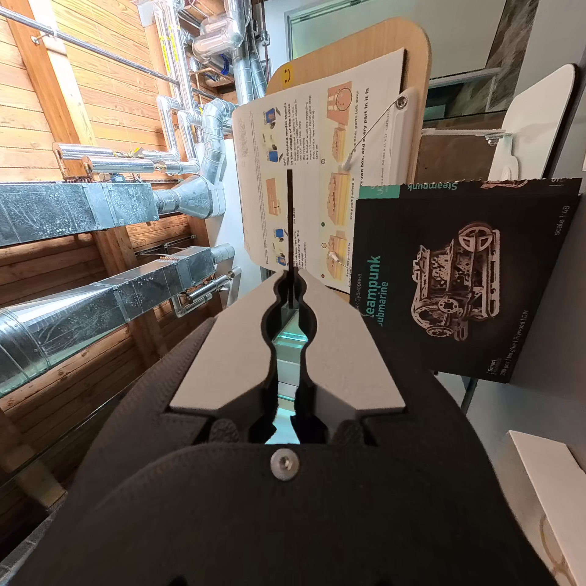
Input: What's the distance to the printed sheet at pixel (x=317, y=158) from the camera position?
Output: 13.7 in
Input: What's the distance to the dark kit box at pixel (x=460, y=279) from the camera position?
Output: 9.4 in
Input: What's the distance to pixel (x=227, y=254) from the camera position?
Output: 123.8 in
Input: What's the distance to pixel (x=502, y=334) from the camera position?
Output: 9.7 in
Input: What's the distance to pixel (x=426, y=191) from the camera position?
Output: 8.8 in
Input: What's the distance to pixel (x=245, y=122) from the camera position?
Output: 16.1 in
